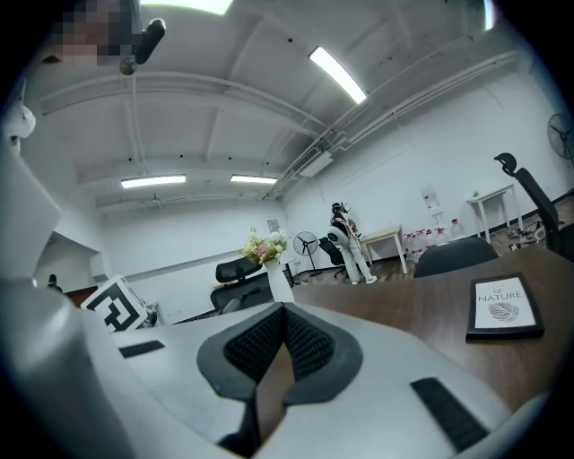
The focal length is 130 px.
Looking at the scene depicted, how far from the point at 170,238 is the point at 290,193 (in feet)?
12.229

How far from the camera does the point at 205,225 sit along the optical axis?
10.476 feet

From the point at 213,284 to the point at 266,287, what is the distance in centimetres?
280.5

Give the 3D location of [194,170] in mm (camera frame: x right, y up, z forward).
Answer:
(-1854, 1263, 2239)

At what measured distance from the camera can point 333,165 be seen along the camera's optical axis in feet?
10.299

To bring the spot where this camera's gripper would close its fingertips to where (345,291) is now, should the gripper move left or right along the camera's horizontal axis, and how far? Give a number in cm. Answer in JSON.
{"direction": "right", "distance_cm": 27.8}

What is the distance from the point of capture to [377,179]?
2.410 metres

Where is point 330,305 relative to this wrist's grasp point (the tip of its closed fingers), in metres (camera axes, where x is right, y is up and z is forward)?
(0.181, -0.235, 0.392)

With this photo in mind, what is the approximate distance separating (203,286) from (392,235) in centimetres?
399.1

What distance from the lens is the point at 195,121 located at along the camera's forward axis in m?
1.539

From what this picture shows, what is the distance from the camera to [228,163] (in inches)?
104.21

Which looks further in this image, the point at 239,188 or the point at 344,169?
the point at 239,188

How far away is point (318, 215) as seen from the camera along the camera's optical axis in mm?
3752

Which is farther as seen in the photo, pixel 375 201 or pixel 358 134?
pixel 375 201

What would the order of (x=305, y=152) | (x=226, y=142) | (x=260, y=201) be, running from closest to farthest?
(x=226, y=142) < (x=305, y=152) < (x=260, y=201)

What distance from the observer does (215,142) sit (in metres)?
2.104

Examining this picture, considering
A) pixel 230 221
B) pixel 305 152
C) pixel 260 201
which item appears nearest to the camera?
pixel 305 152

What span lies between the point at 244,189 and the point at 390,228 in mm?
3698

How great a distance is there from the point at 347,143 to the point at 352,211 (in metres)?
1.500

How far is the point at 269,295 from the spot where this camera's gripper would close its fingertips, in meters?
0.889

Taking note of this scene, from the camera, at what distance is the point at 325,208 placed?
3.553m

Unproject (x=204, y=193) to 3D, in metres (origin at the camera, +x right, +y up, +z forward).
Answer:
(-2.063, 1.016, 2.970)

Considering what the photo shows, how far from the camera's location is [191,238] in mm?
2924

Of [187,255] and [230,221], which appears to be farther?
[230,221]

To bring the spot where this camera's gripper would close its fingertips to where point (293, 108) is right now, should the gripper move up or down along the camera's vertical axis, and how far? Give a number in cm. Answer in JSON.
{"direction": "up", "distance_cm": 222.3}

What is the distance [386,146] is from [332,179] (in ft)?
4.826

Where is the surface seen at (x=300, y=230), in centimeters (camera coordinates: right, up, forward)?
(41.1, 10.6, 439.9)
